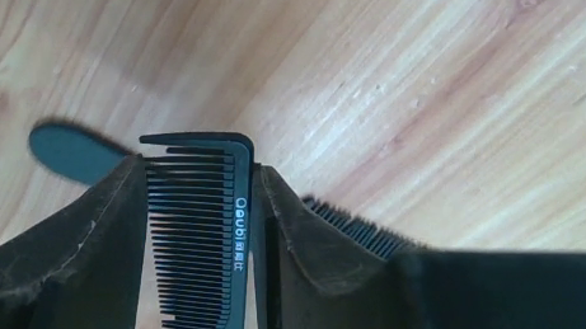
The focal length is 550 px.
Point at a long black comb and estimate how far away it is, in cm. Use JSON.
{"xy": [201, 177], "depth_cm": 14.6}
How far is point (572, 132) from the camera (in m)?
0.167
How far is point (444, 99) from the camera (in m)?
0.164
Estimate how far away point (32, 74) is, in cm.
16.8
